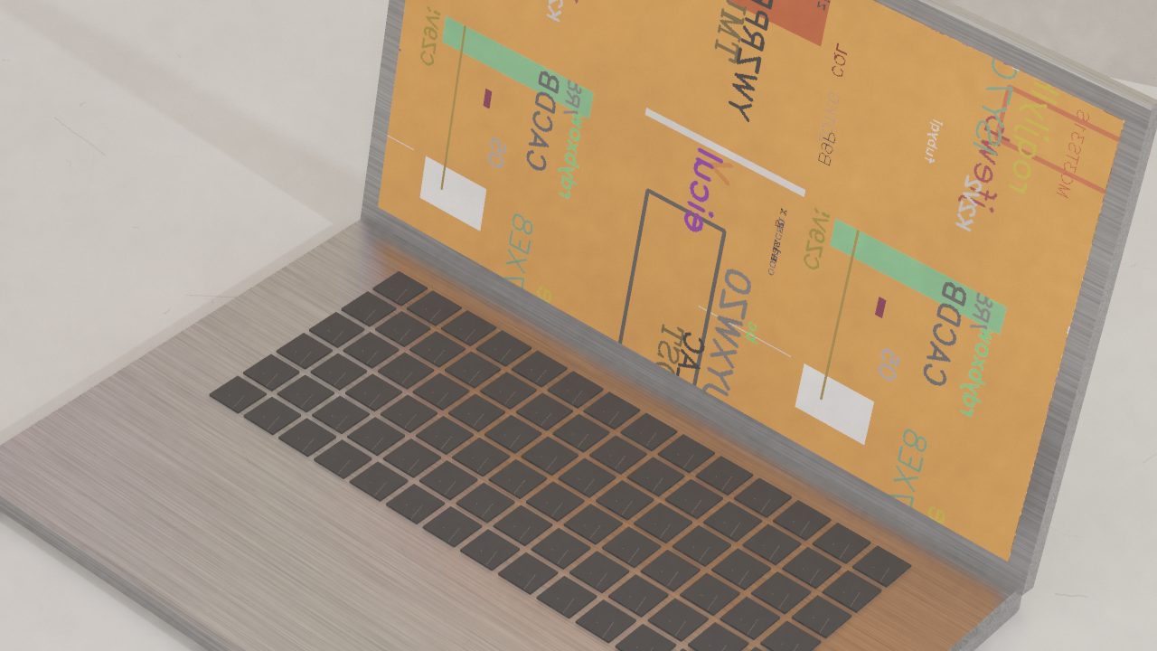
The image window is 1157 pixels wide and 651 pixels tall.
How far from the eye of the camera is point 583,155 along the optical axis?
1.349m

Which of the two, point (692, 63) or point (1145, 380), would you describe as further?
point (1145, 380)

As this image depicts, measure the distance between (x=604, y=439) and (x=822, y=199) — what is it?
0.447ft

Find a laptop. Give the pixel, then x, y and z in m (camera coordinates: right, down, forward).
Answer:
(635, 346), at (0.023, 0.009, 1.366)

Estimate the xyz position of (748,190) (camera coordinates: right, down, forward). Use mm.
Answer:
(65, -52, 1300)

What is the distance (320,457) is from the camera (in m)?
1.318

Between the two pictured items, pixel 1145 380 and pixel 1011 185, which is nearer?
pixel 1011 185

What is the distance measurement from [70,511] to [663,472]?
22.9cm

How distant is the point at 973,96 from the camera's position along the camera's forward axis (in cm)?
121.8

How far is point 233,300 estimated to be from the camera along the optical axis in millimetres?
1394

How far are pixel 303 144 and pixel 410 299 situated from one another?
0.135 metres

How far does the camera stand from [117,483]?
4.270ft

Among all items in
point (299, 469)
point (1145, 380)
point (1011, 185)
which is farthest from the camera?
point (1145, 380)

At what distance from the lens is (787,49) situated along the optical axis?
126.5cm

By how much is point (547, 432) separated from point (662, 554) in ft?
0.271

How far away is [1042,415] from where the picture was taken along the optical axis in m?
1.246

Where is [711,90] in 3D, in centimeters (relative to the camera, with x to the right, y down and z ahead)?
(5.1, -8.9, 129.6)

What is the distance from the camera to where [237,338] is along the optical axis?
1.374m
